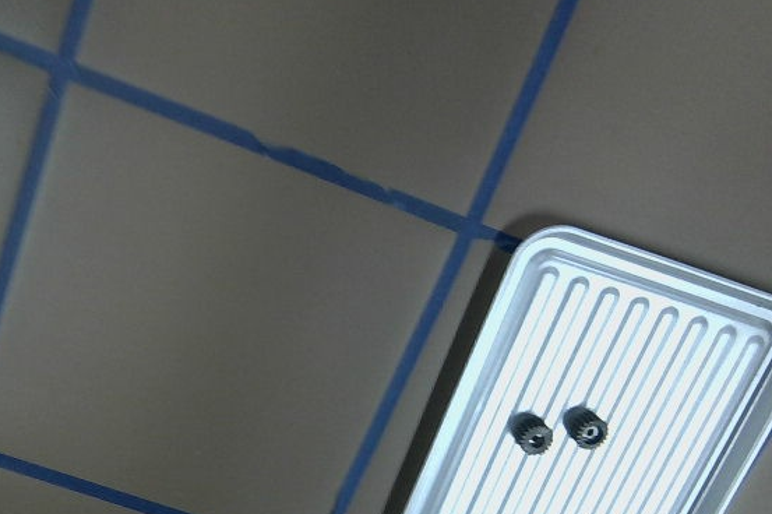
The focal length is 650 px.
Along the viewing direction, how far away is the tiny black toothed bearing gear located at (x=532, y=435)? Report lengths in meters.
Roughly 0.398 meters.

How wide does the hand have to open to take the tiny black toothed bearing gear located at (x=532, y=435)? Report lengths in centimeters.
About 2.7 centimeters.

